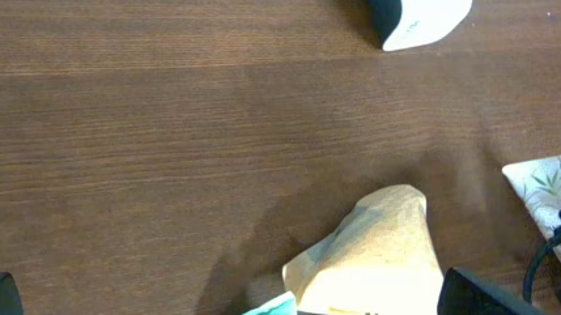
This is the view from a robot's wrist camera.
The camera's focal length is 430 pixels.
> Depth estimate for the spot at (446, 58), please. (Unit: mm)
499
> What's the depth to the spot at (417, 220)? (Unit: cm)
36.5
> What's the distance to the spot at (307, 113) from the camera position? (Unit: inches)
16.4
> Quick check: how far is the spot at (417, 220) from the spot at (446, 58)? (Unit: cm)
22.4
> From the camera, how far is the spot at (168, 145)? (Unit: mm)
360
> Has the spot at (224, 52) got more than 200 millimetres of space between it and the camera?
yes
